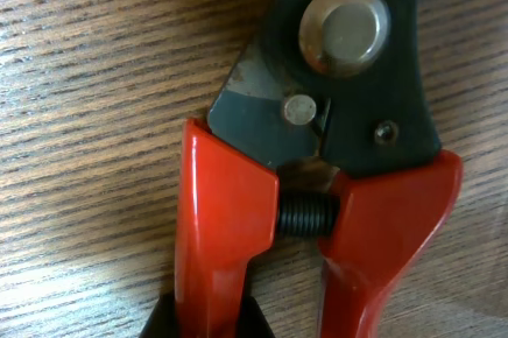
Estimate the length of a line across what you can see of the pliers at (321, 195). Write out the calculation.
Physical size ≈ 5.0 cm
Opposite edges: (182, 155), (437, 229)
Size in pixels = √((437 - 182)² + (229 - 155)²) = 266 px
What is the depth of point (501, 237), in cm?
10.5
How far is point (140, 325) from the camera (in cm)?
9.9
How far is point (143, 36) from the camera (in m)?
0.071
